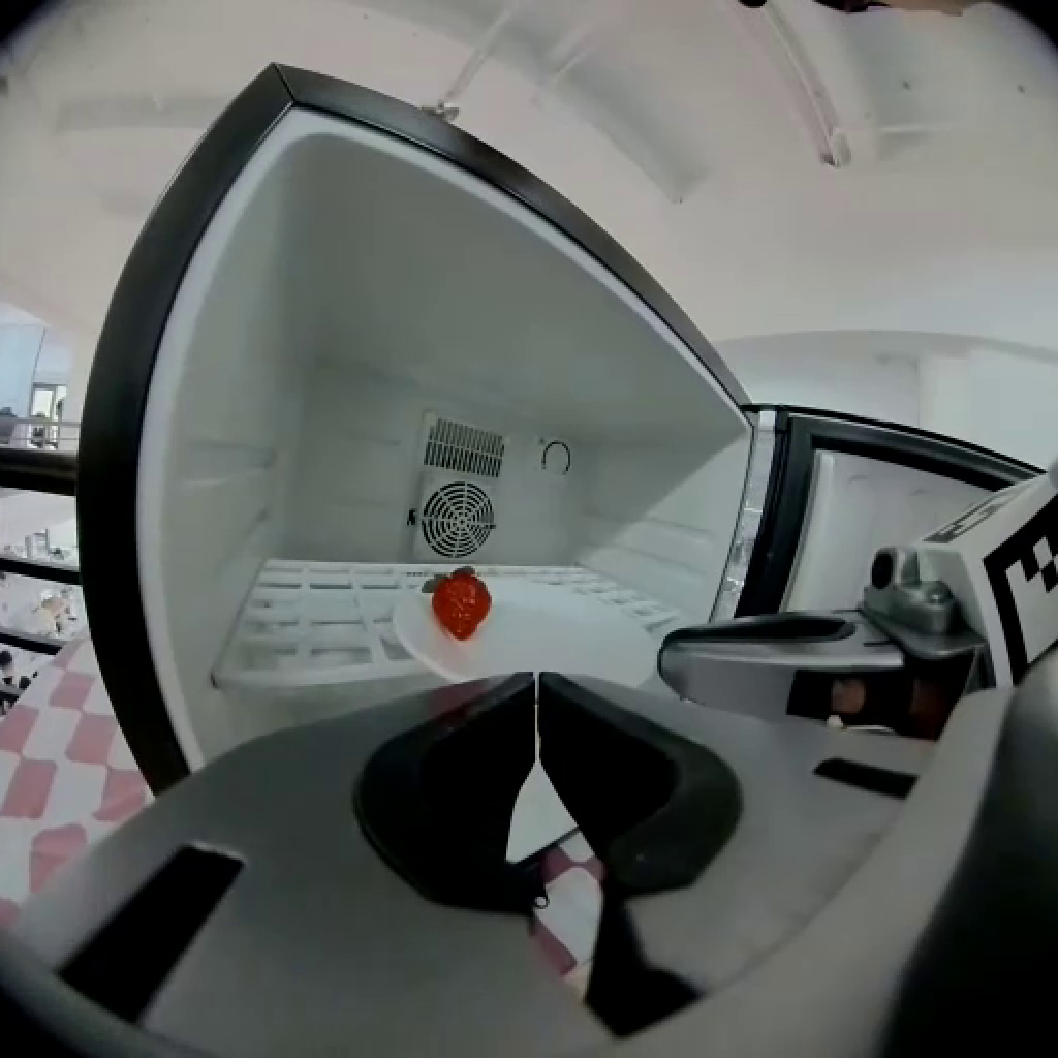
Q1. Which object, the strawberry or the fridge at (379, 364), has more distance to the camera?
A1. The fridge is deeper.

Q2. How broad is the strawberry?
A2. The strawberry: about 3 cm.

